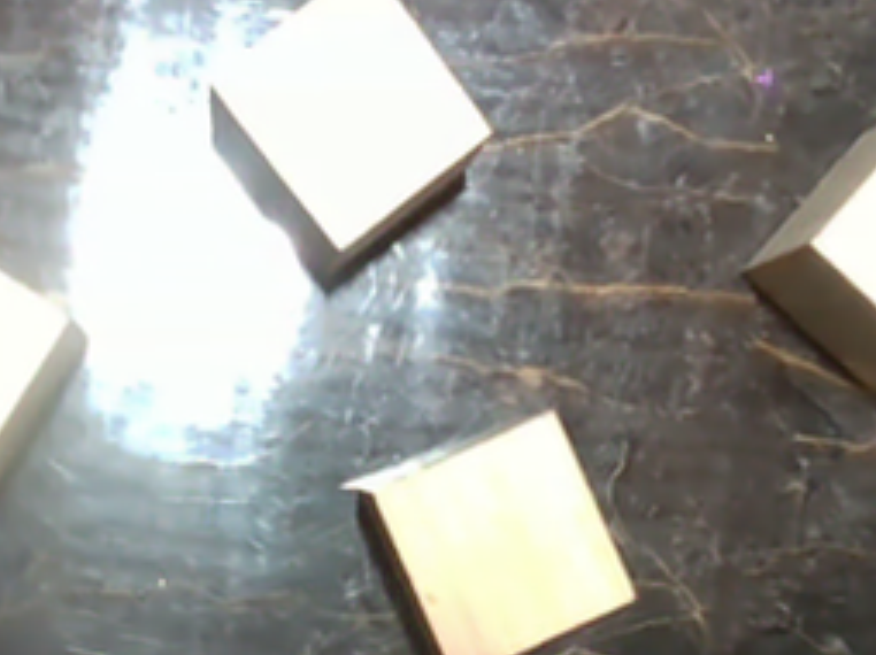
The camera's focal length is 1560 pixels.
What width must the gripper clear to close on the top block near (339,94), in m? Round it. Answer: 0.05
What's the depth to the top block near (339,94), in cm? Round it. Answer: 37
